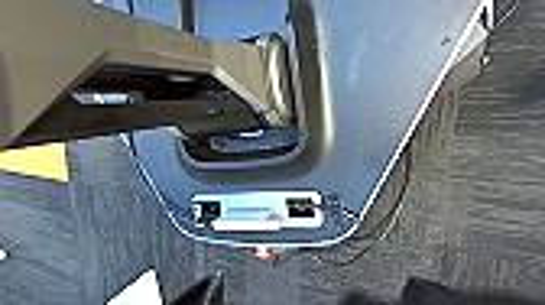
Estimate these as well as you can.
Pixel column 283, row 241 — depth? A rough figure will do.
Somewhere near 0.44 m.
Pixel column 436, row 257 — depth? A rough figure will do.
Somewhere near 0.64 m.
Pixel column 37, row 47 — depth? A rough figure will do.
Somewhere near 0.13 m.
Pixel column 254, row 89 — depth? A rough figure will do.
Somewhere near 0.32 m.
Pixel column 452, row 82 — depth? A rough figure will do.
Somewhere near 0.38 m.
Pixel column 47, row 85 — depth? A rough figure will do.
Somewhere near 0.13 m.
